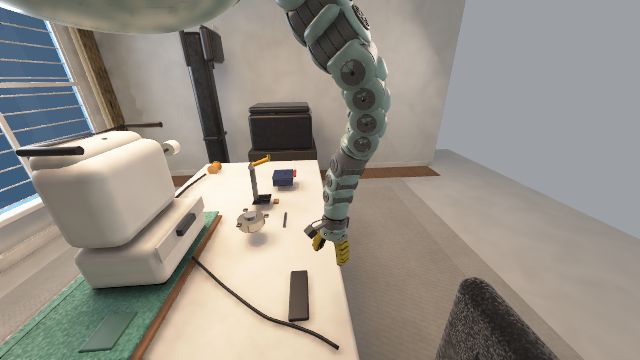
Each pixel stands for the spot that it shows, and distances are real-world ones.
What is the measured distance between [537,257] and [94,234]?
9.039ft

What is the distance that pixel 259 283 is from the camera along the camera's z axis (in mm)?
755

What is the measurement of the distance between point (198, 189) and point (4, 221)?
1766 millimetres

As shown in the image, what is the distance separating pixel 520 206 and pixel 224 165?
3.20 meters

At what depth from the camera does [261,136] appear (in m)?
2.69

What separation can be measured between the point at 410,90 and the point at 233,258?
10.980 feet

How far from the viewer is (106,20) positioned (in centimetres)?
20.0

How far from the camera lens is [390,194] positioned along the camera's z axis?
112.55 inches

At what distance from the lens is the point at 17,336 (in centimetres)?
57.7

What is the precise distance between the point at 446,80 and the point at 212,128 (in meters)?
3.31

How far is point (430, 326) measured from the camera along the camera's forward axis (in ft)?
4.38

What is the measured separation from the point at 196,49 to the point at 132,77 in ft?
4.03

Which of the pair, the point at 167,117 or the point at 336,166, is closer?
the point at 336,166

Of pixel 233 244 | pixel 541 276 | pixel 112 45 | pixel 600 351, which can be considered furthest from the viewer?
pixel 112 45

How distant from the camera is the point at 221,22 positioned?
2.78 metres

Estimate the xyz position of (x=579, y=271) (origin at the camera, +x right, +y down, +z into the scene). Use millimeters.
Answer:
(1984, 699, 1717)

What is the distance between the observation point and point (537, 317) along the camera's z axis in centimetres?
138.0

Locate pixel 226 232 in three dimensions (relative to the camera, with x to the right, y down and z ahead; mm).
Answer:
(-421, 236, 1010)

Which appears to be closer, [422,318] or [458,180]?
[422,318]

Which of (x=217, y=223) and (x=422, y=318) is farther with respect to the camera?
(x=422, y=318)

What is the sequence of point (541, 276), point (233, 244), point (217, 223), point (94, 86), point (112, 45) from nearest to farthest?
point (233, 244) → point (217, 223) → point (541, 276) → point (94, 86) → point (112, 45)

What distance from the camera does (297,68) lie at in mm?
3051

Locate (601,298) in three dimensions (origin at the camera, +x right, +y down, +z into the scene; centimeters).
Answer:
(188.8, 79.5, 150.6)
